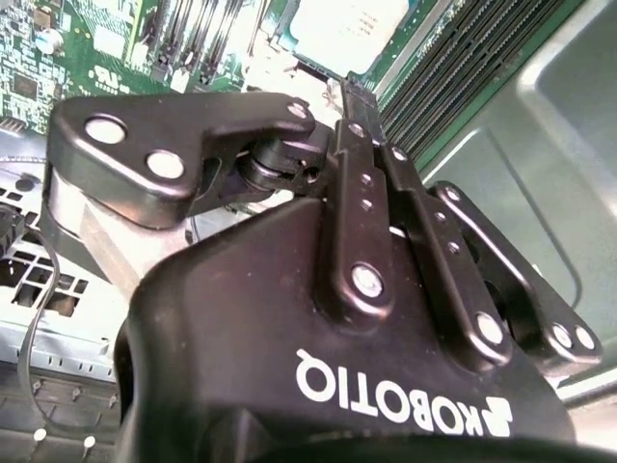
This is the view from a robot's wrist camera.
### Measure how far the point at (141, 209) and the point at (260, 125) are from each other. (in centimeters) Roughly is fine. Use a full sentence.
The point at (260, 125) lies at a distance from the point at (141, 209) of about 4 centimeters.

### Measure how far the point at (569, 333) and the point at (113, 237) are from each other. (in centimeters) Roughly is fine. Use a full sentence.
The point at (113, 237) lies at a distance from the point at (569, 333) of about 10 centimeters.

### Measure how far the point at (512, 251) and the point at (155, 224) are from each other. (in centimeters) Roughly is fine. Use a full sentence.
The point at (155, 224) lies at a distance from the point at (512, 251) of about 9 centimeters.

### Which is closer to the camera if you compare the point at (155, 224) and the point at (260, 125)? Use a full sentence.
When the point at (155, 224) and the point at (260, 125) are compared by distance to the camera, the closer is the point at (155, 224).

